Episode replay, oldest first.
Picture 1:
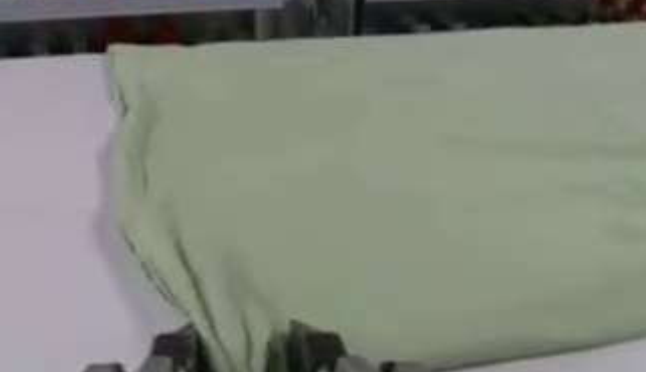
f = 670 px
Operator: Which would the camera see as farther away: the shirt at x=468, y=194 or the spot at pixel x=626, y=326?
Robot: The shirt at x=468, y=194 is the more distant one.
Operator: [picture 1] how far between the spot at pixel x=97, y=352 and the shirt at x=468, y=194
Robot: 19.8 centimetres or so.
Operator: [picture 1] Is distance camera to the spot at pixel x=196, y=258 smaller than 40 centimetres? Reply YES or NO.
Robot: YES
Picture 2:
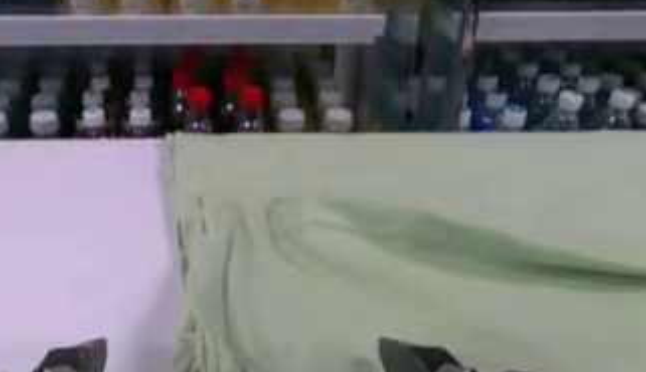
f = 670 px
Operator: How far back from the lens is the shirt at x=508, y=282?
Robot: I'd say 30.3 centimetres.
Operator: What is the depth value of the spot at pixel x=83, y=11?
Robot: About 84.2 centimetres.
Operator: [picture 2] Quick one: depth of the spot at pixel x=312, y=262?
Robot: Its depth is about 30.0 centimetres.
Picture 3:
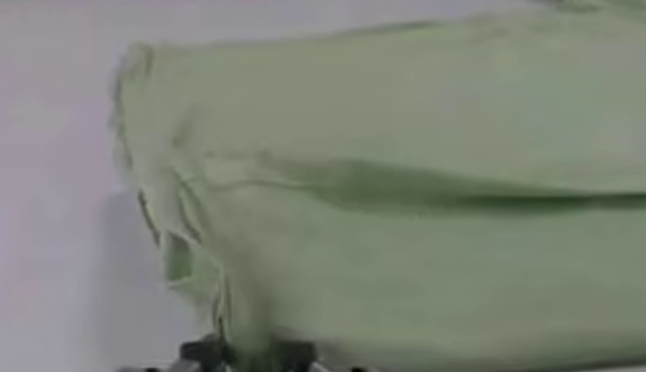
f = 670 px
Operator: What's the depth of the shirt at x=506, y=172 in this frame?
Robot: 34.7 centimetres or so.
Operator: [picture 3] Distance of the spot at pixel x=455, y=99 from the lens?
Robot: It's about 42.2 centimetres away.
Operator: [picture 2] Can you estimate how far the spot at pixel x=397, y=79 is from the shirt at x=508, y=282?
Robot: Roughly 62.9 centimetres.
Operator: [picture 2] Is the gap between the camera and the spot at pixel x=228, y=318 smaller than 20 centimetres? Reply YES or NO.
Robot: NO
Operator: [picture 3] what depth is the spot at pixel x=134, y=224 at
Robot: The spot at pixel x=134, y=224 sits about 32.0 centimetres away.
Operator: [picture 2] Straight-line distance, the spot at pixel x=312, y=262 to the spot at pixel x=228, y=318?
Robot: About 5.4 centimetres, straight-line.
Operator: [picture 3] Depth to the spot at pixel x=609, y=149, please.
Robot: It's 37.3 centimetres away.
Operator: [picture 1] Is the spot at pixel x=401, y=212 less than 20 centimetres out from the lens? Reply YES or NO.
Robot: NO
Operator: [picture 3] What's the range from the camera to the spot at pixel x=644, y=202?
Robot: About 33.5 centimetres from the camera.
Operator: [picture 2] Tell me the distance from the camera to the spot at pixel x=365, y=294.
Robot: 28.5 centimetres or so.
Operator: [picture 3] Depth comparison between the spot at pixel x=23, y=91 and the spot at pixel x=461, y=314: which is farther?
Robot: The spot at pixel x=23, y=91, it's more distant.
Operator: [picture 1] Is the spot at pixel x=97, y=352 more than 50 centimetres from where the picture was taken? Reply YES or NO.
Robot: NO
